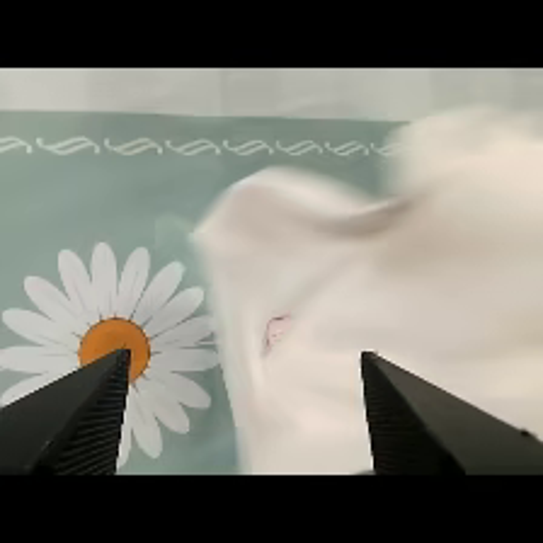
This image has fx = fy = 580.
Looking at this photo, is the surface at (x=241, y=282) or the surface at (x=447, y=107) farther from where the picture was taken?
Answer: the surface at (x=447, y=107)
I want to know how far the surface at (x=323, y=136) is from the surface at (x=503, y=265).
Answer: about 175 millimeters
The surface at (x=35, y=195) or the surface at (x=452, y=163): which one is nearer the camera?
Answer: the surface at (x=35, y=195)
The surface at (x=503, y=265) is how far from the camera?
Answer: about 439 millimeters
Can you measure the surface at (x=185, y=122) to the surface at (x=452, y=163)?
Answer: about 201 millimeters
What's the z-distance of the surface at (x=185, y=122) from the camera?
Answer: about 343 millimeters
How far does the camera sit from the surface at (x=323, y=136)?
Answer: about 380 millimeters
